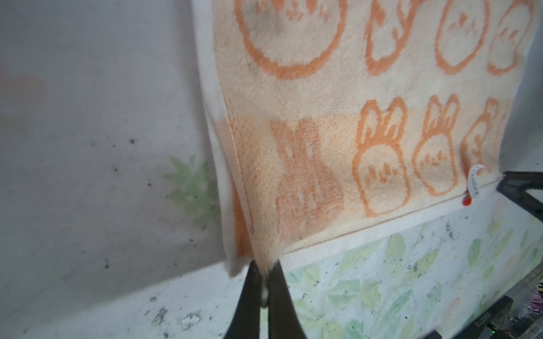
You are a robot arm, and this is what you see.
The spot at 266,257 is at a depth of 0.09 m.
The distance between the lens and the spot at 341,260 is 0.14 m.
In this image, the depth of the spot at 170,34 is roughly 0.07 m.
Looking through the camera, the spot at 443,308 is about 0.24 m away.
